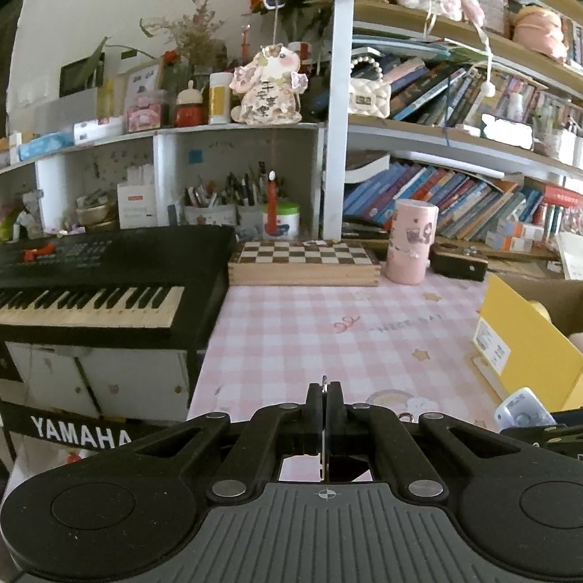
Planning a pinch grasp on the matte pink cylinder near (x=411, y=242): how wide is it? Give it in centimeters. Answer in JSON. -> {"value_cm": 8.6}
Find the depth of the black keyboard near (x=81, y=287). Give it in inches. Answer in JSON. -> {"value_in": 20.7}
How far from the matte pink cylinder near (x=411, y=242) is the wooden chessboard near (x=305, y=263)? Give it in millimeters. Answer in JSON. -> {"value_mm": 208}
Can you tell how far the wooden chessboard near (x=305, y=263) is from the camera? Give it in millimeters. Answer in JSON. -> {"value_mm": 616}
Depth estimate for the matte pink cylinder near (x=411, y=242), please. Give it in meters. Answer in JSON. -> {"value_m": 0.632}
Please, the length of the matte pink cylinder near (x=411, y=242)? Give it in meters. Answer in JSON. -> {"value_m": 0.171}
